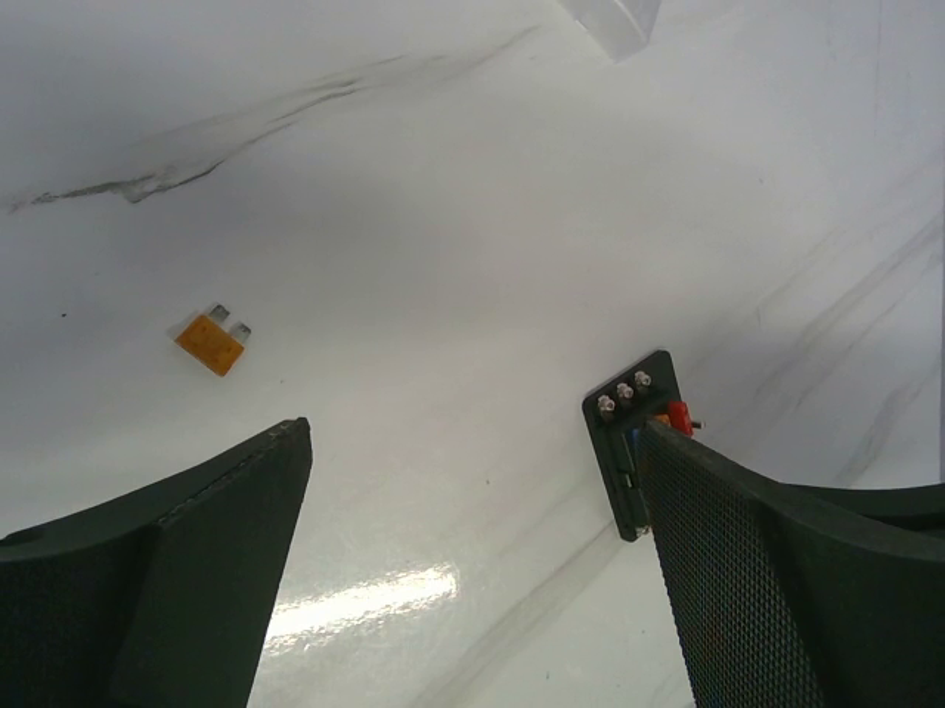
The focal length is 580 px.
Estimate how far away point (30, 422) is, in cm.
16.7
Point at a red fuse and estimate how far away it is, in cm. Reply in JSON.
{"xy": [677, 409], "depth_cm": 29.1}
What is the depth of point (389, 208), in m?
0.229
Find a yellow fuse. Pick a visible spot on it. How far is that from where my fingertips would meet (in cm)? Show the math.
Where the fingertips would meet: at (448, 426), depth ≈ 15.0 cm
Yellow fuse: at (204, 339), depth ≈ 19.1 cm
Forward = object depth − fingertip depth = 19.1 − 15.0 = 4.1 cm
Right of the fingertips ≈ -8.3 cm
Down from the fingertips ≈ -2.3 cm
Straight-line distance = √(forward² + right² + down²) = √(4.1² + (-8.3)² + (-2.3)²) = 9.5 cm
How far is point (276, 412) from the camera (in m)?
0.206
